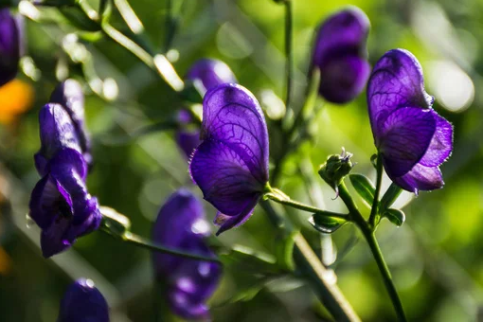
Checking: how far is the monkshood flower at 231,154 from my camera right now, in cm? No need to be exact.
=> 32 cm
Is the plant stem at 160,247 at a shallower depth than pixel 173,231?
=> yes
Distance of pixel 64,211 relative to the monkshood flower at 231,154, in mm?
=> 41 mm
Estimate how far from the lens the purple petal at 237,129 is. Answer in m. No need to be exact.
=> 0.32 m
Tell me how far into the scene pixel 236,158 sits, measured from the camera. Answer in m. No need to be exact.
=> 0.32 m
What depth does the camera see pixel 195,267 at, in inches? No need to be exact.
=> 16 in
